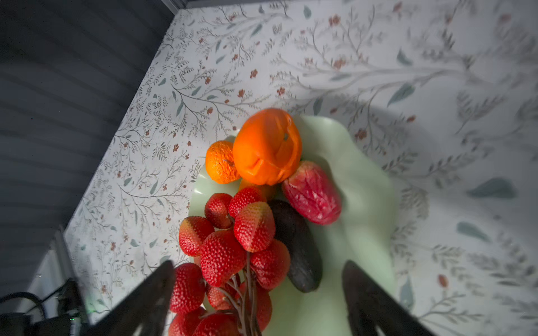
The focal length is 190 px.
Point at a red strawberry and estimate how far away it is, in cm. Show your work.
Pixel: (255, 227)
Edges: (234, 232), (274, 222)
Size in pixels = sqrt((274 - 234)**2 + (232 - 222)**2) = 41 px
Physical size ~ 3.4 cm
Distance from the camera = focal length * physical size / size in pixels = 190 * 3.4 / 41 = 15.8 cm
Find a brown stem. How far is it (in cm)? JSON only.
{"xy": [247, 279], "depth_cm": 15.2}
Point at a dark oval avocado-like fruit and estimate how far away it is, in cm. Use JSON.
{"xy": [297, 247], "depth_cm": 19.0}
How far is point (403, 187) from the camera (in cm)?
19.7
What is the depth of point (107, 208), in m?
0.468
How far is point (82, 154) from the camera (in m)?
0.555
